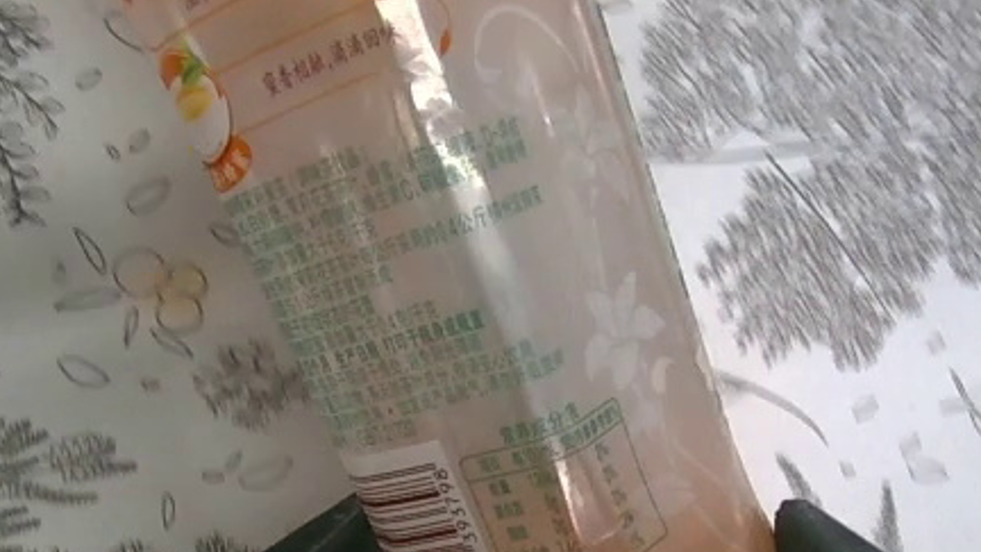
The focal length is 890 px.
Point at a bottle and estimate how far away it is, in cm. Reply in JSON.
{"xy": [371, 30], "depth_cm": 9.6}
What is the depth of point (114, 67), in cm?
15.5
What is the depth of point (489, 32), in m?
0.100
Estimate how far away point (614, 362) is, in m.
0.113
